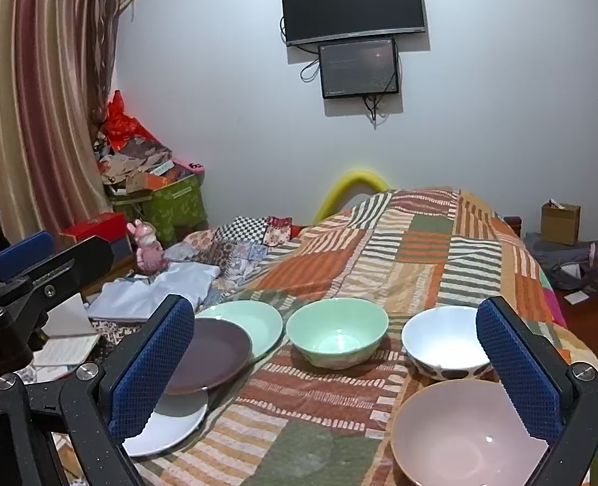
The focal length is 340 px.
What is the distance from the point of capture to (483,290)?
58.0 cm

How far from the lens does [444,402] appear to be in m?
0.30

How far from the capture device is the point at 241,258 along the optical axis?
1.28 m

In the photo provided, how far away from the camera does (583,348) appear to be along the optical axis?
347 millimetres

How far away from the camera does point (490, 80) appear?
136.1 centimetres

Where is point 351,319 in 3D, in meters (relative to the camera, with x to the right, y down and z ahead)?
(0.080, 0.120, 0.511)

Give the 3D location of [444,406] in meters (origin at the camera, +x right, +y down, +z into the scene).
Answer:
(0.146, 0.176, 0.302)

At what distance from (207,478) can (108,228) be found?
3.851 ft

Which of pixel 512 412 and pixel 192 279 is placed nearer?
pixel 512 412

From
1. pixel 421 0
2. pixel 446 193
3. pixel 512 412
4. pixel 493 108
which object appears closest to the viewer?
pixel 512 412

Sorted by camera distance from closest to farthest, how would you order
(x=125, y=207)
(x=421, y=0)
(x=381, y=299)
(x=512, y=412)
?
1. (x=512, y=412)
2. (x=381, y=299)
3. (x=421, y=0)
4. (x=125, y=207)

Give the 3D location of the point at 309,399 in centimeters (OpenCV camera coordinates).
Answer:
(0.9, 19.2, 38.1)

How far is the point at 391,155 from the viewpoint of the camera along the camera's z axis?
5.540 feet

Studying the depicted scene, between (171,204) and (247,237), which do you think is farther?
(171,204)

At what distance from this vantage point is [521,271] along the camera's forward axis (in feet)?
1.99

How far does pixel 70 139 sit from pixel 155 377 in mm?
2050

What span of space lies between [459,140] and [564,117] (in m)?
0.65

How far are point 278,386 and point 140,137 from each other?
2155 millimetres

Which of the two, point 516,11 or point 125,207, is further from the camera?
point 125,207

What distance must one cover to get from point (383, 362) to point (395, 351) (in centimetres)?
2.8

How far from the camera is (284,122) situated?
70.54 inches

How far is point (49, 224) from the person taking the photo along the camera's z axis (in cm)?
147.6
